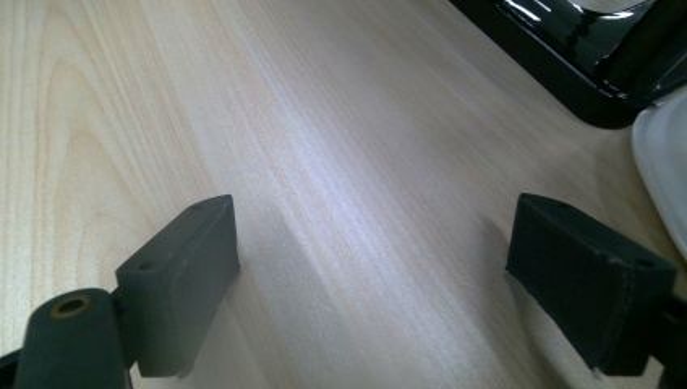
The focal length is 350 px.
- whats closer to the camera the spot at (x=467, y=62) or the spot at (x=454, y=329)
(1) the spot at (x=454, y=329)
(2) the spot at (x=467, y=62)
- 1
- How far would I have to move to get from the spot at (x=138, y=180) to the spot at (x=264, y=331) in a straight line?
(1) 2.7 in
(2) 5.3 in
- 1
- the depth at the spot at (x=598, y=78)?
(1) 8.1 in
(2) 4.7 in
- 2
- Give me the range from the camera to the spot at (x=203, y=46).
(1) 5.9 in
(2) 2.7 in
- 1
